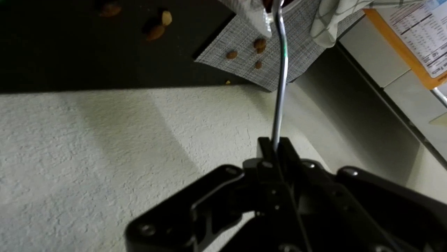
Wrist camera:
[INFO] pixel <103, 15> camera depth: 0.20 meters.
[INFO] straight-line distance pixel <41, 108> to pixel <104, 101>: 0.06 meters.
[INFO] depth of pixel <41, 108>: 0.23 meters.
[INFO] camera depth of pixel <409, 178>: 0.81 meters.
[INFO] spatial distance pixel <106, 184> to pixel <103, 15>: 0.14 meters.
